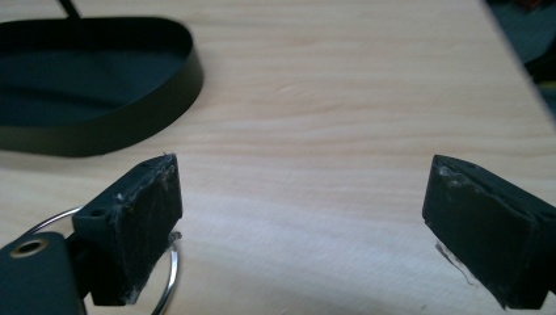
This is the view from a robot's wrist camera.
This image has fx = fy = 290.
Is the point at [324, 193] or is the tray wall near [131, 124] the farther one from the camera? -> the tray wall near [131, 124]
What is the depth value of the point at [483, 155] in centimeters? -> 16.6 cm
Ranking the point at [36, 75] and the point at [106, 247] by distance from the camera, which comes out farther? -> the point at [36, 75]
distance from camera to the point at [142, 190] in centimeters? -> 7.2 cm
